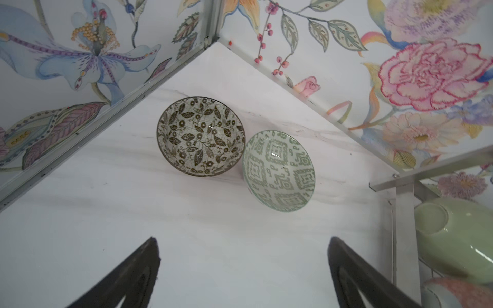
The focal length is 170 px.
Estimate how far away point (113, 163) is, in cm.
23.7
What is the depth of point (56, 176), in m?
0.211
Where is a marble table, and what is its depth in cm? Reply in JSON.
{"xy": [187, 253], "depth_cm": 22.2}
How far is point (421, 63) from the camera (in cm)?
32.1
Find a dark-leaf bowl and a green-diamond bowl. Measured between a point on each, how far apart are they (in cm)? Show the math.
Dark-leaf bowl: pixel (199, 136), depth ≈ 28.4 cm
Green-diamond bowl: pixel (278, 171), depth ≈ 30.4 cm
Gap across the image ≈ 14.4 cm
Depth gap = 30.4 − 28.4 = 2.0 cm
Distance = √(gap across the image² + depth gap²) = √(14.4² + 2.0²) = 14.5 cm
